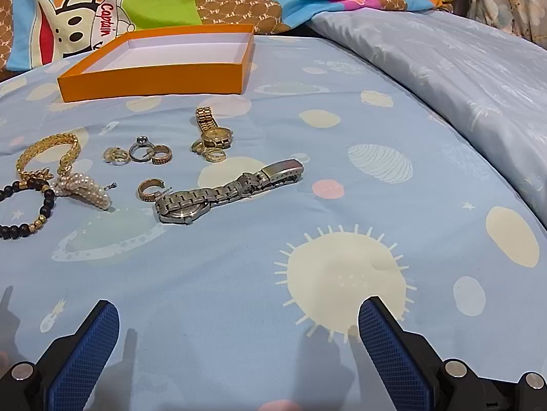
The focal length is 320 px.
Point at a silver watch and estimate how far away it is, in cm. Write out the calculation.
Position in the image: (182, 207)
Edge pixels: (157, 215), (302, 173)
Size in pixels = √((302 − 157)² + (215 − 173)²) = 151 px
True size ≈ 9.2 cm
Depth = focal length × true size / size in pixels = 320 × 9.2 / 151 = 19.5 cm
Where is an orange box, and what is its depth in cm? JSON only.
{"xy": [116, 69], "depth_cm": 28.4}
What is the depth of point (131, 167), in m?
0.216
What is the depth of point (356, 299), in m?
0.141
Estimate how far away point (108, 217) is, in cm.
18.1
